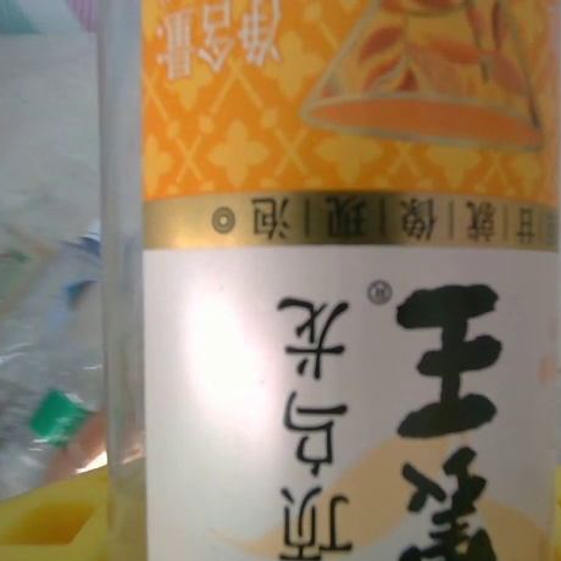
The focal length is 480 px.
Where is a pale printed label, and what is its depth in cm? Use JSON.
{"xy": [350, 403], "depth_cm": 5.1}
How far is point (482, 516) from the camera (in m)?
0.05
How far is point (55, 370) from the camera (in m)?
0.29
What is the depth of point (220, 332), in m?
0.05
